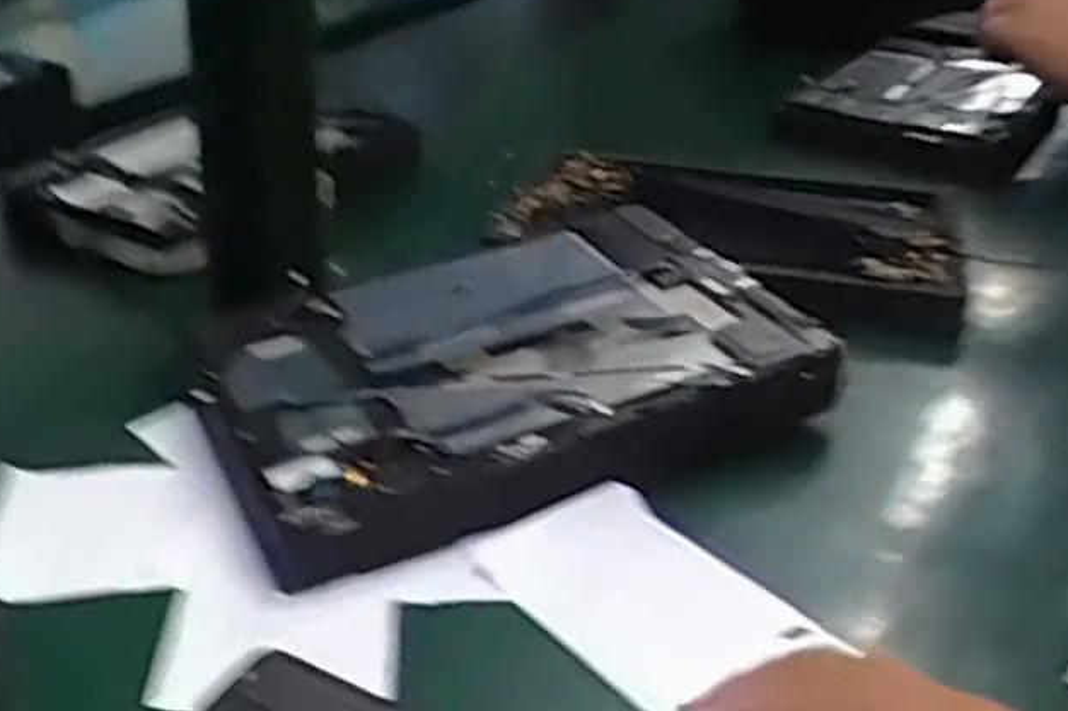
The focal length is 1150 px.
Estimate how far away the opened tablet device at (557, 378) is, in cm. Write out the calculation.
Endpoints: (243, 517), (825, 326)
Physical size ≈ 25.4 cm
Size in pixels = √((825 - 243)² + (517 - 326)²) = 613 px
Depth = focal length · physical size / size in pixels = 1150 · 25.4 / 613 = 47.7 cm
